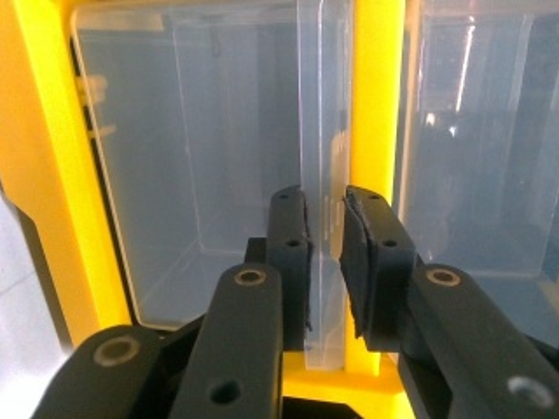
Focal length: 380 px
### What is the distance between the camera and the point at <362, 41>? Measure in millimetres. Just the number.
91

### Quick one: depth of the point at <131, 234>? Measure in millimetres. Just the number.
135

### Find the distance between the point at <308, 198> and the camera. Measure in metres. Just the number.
0.094

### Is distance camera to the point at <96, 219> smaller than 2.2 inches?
No

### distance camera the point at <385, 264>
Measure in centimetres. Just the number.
7.4

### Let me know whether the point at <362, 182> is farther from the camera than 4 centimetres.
Yes

